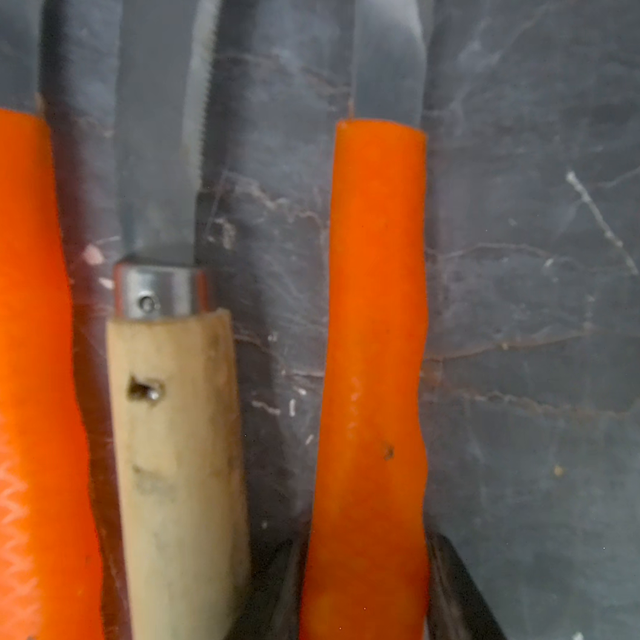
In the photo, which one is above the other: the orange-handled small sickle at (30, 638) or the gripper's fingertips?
the gripper's fingertips

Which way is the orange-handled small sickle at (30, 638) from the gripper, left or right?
left

